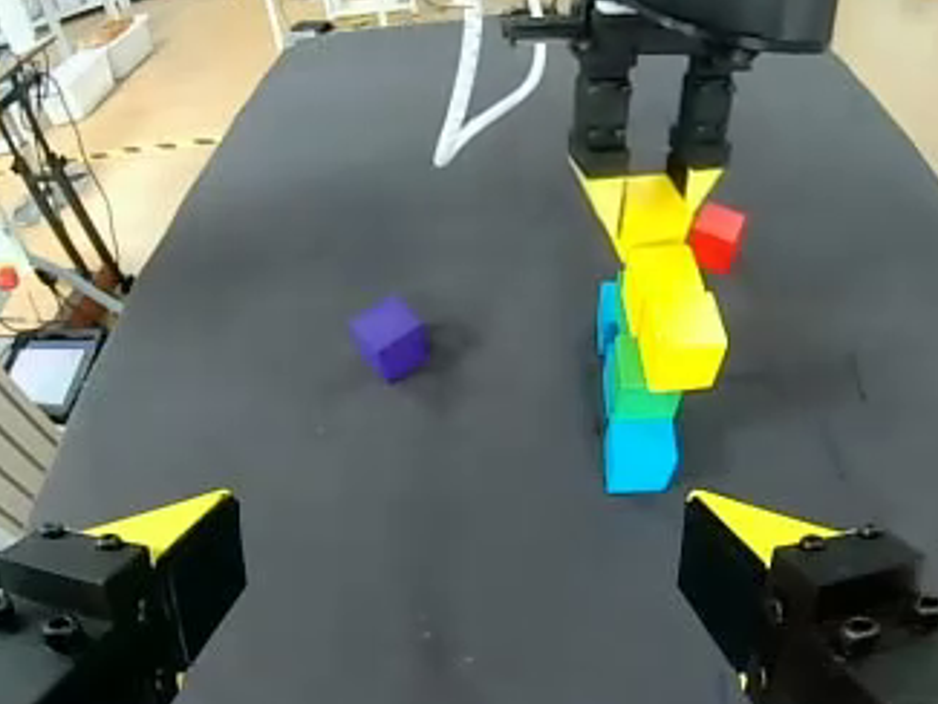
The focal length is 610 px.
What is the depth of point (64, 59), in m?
2.520
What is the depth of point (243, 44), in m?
2.692
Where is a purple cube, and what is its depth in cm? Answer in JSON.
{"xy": [391, 333], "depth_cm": 33.0}
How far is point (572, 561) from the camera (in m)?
0.262
